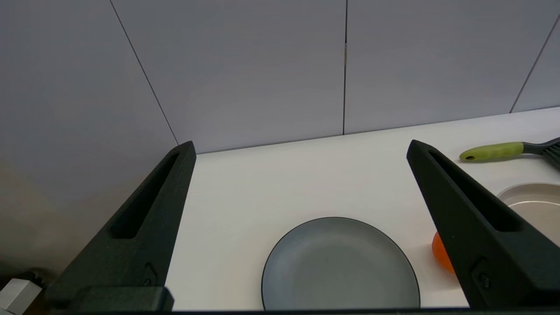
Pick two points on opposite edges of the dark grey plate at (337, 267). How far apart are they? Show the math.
Actual size ≈ 21.7 cm
Edges: (265, 264), (409, 262)
Size in the image = sqrt((409 - 265)^2 + (264 - 262)^2) = 144 px
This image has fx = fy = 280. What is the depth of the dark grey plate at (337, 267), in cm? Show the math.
Depth = focal length * actual size / size in the image = 280 * 21.7 / 144 = 42.2 cm
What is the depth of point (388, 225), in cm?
49.3
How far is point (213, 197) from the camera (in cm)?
59.5
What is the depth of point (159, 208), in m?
0.082
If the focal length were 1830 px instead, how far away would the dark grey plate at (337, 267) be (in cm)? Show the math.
Depth = focal length * actual size / size in the image = 1830 * 21.7 / 144 = 275.8 cm
